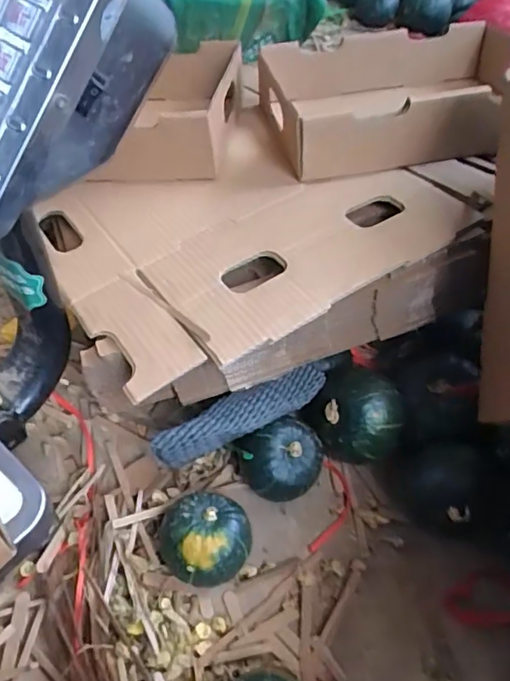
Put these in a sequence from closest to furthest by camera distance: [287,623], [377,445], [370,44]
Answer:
[287,623] < [377,445] < [370,44]

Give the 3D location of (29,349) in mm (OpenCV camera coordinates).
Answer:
(-203, 8, 485)

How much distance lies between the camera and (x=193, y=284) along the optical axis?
468 mm

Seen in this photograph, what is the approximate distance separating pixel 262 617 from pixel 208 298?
260 millimetres

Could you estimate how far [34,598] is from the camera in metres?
0.424

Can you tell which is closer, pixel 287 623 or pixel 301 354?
pixel 287 623

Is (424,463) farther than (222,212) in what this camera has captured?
No

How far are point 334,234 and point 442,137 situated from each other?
176mm

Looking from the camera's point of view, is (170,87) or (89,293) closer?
(89,293)

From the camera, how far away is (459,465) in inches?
17.69

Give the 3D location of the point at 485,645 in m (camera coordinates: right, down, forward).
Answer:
(0.184, 0.243, 0.431)

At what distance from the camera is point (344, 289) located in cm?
44.8

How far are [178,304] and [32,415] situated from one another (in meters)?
0.174

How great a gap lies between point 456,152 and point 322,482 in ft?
1.225

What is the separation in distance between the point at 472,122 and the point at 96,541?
53.6 centimetres

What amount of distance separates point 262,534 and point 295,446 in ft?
0.277

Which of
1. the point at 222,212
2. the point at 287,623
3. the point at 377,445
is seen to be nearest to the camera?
the point at 287,623

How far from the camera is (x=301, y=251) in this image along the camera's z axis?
0.485m

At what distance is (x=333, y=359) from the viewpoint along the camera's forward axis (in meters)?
0.531

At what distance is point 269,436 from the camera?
1.510ft

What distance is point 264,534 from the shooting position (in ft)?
1.545

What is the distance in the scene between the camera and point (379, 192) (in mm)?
539

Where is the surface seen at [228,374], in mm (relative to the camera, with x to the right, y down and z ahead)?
(-23, 29, 474)
